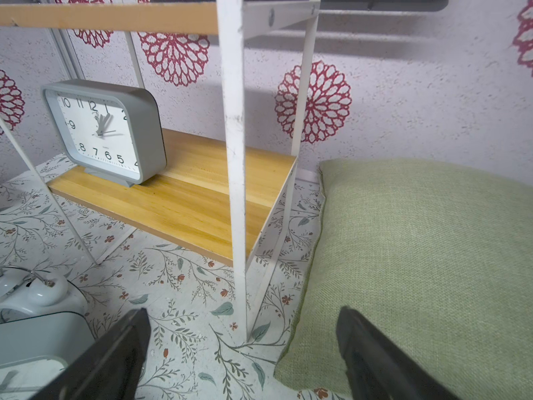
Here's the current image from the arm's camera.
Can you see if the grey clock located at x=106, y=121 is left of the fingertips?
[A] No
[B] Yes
B
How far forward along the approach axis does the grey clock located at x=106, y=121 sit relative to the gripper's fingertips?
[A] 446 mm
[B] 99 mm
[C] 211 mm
C
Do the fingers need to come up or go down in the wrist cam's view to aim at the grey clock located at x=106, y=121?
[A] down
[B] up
B
